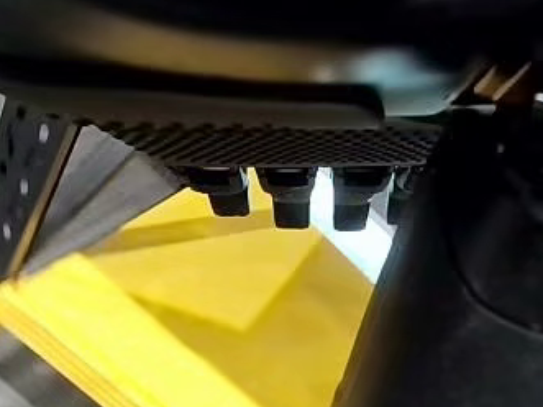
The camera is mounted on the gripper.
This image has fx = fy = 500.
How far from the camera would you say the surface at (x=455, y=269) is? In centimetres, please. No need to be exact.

About 6 cm from the camera.

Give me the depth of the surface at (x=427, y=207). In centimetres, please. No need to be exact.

Approximately 7 cm.

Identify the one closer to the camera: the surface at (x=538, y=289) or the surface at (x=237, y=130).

Pretty sure it's the surface at (x=538, y=289).

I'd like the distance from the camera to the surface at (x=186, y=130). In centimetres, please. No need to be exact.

8 cm, roughly.

